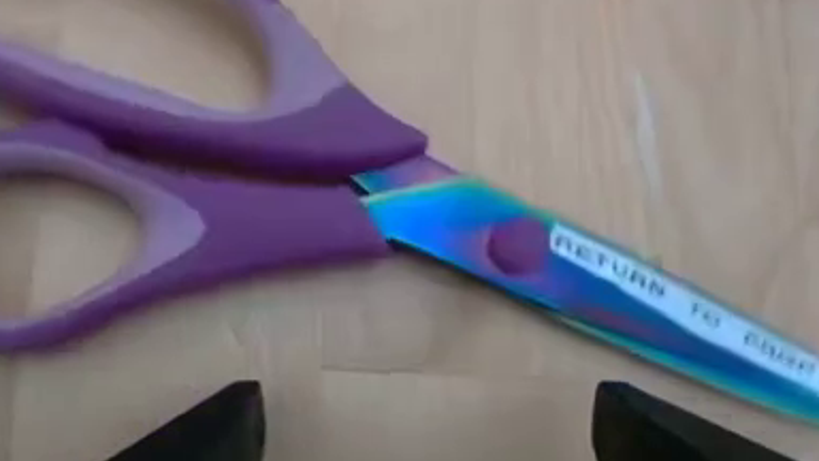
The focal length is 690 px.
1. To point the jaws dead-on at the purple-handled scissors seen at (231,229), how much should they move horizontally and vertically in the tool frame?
0.030 m left / 0.027 m up
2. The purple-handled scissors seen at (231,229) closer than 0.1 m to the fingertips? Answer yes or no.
yes
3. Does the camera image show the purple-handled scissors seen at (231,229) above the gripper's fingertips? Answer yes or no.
yes
